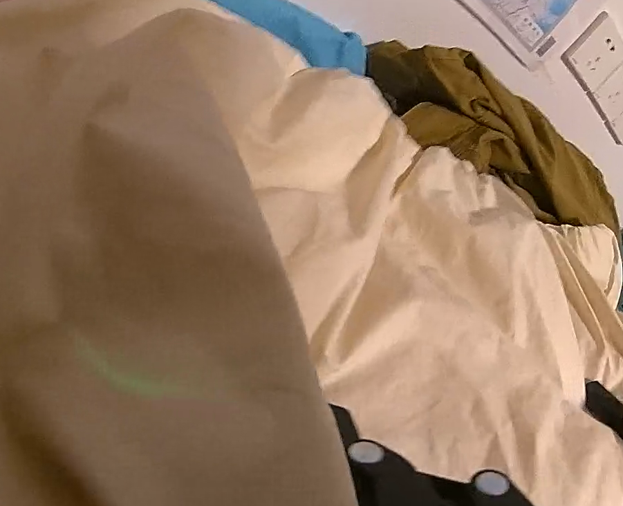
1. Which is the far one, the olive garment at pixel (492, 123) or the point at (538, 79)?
point at (538, 79)
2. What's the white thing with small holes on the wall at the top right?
power outlet panel
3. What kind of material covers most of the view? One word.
fabric
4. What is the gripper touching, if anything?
It looks to be up against the beige cloth, but a firm grip can't be confirmed from this view.
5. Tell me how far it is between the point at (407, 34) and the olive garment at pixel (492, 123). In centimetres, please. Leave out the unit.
12.2
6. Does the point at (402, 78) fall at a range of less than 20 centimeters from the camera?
no
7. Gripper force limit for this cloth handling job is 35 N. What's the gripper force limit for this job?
The gripper force limit is 35 N.
